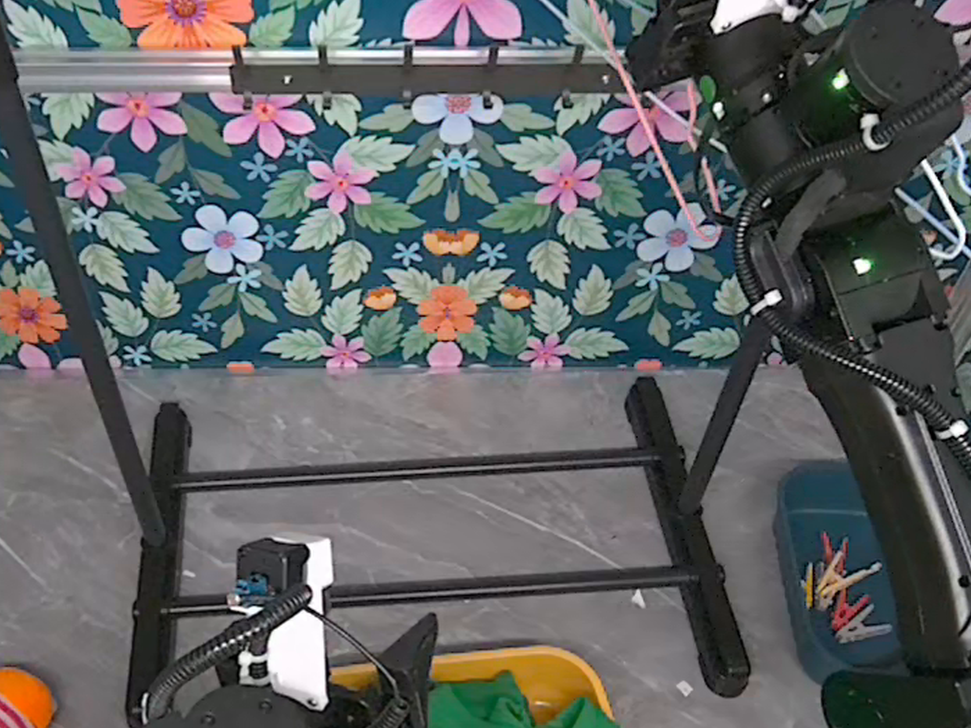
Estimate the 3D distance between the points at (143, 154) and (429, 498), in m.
0.47
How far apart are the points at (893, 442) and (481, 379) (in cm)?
74.2
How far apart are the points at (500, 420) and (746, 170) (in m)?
0.64
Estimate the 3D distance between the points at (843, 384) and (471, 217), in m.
0.64
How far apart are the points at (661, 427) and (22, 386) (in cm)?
76.5
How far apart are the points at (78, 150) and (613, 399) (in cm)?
65.3
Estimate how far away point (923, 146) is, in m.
0.48
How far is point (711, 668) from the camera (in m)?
0.96
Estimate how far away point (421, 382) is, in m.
1.24
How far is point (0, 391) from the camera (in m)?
1.23
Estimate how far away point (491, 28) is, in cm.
94.1
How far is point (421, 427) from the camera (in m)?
1.18
